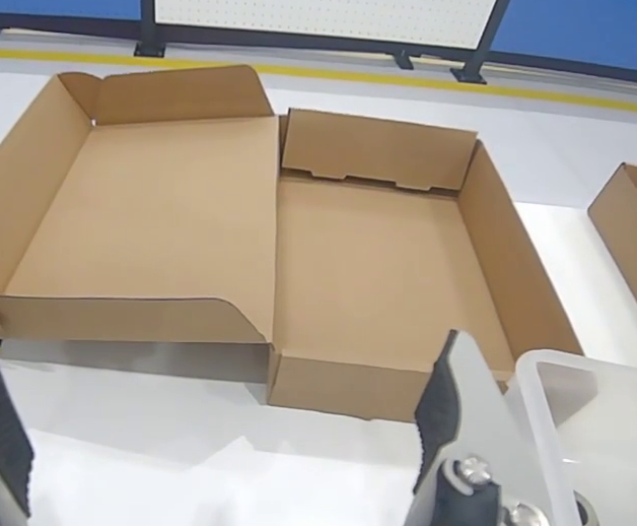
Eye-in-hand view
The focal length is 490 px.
Between the point at 452,513 and the bin near 559,382, which is further from where the shot was taken? The bin near 559,382.
Please compare the point at 481,39 and the point at 576,226 and say which is nearer to the camera. The point at 576,226.
Give me the depth of the point at 76,86. 0.480 m.
